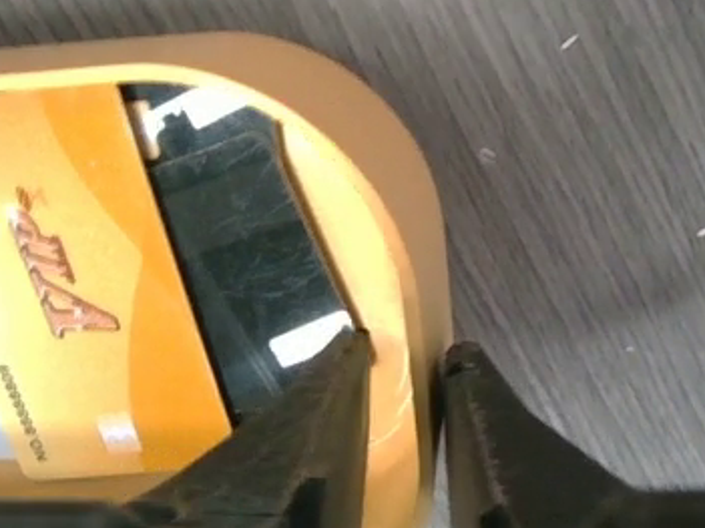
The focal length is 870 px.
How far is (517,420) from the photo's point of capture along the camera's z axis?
4.01 inches

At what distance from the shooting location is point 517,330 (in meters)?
0.171

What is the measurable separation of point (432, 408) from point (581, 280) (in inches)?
1.78

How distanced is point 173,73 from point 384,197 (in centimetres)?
4.0

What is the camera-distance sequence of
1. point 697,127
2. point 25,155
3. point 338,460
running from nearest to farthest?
1. point 338,460
2. point 697,127
3. point 25,155

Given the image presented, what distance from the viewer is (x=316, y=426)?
0.102m

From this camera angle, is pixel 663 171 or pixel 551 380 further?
pixel 551 380

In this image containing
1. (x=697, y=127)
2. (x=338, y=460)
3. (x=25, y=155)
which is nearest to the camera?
(x=338, y=460)

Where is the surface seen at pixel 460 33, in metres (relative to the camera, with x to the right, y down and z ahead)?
(0.020, -0.041, 0.151)

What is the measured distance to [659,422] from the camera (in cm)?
17.2

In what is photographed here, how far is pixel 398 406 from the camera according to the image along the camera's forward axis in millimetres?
167

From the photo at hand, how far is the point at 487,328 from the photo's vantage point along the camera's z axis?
0.173m

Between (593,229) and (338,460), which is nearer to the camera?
(338,460)

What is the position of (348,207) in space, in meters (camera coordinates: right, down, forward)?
(0.000, -0.010, 0.162)

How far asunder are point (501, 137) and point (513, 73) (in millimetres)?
12

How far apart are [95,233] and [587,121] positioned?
0.314 ft

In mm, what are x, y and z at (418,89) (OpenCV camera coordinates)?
(13, -32, 157)

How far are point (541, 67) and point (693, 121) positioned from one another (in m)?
0.028

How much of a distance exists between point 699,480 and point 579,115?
8.2cm

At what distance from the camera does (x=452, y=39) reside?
152mm

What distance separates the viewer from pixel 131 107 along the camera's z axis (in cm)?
16.2

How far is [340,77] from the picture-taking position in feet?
0.506

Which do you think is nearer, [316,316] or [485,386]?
[485,386]
